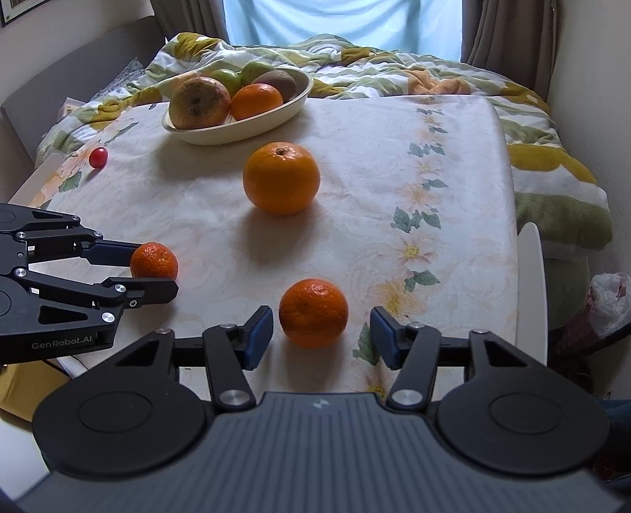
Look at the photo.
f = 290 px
Checking: how far is the spot at [282, 431] from my camera right now?
(A) 76 mm (B) 47 mm (C) 123 mm (D) 29 mm
B
Work out how far the spot at [375, 183] is from the camera's viewpoint.
(A) 234 mm (B) 361 mm
A
Please tell me the depth of the spot at [142, 288] as seen from the camera.
(A) 149 mm (B) 650 mm (C) 244 mm (D) 398 mm
A
Does the spot at [211, 364] appear closer to the camera than the spot at [335, 150] in this picture?
(A) No (B) Yes
B
Which of the spot at [361, 167] and the spot at [133, 131] is the camera farther from?
(A) the spot at [133, 131] (B) the spot at [361, 167]
A
How far apart, point to point, are the spot at [335, 150] and the spot at [133, 131]?
(A) 199 mm (B) 343 mm (C) 116 mm
B
